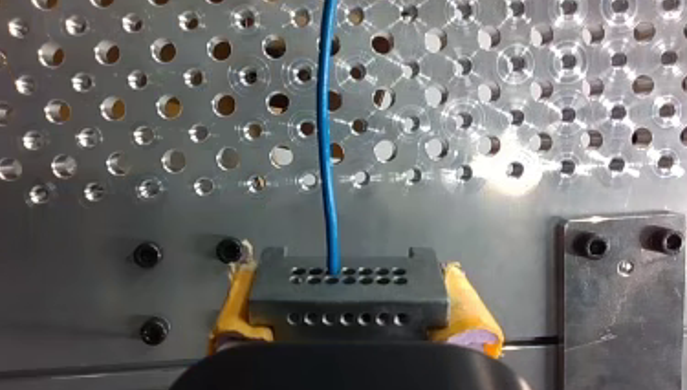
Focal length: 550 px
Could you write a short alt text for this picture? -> A blue wire leads into a dark block with rows of holes, in front of a perforated metal surface.
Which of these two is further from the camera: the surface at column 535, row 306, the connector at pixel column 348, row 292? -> It would be the surface at column 535, row 306.
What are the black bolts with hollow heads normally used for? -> They are normally used to fasten parts firmly together.
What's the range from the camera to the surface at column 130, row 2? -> That's 7.9in.
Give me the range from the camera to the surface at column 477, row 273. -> About 8.7in from the camera.
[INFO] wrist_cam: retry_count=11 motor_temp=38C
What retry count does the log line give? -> 11 retries
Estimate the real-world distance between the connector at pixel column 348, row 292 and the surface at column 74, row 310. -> It's about 5.7in.
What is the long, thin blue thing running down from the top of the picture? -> It looks like a blue wire or cable.
